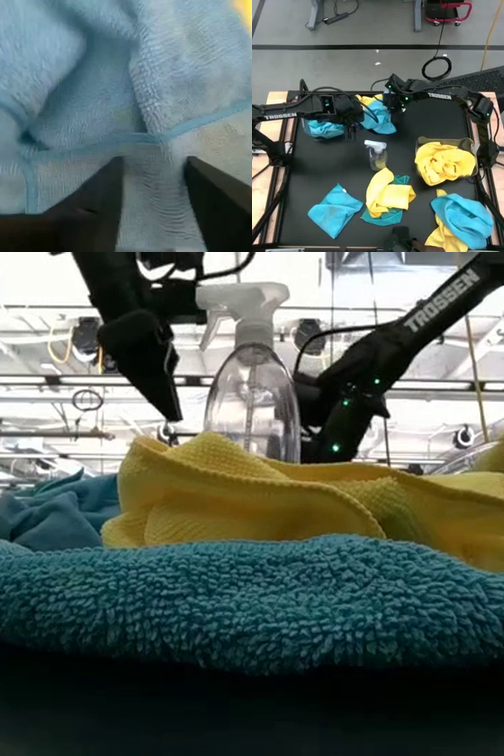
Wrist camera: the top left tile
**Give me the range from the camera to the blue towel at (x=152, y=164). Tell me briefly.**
Maybe 4 inches.

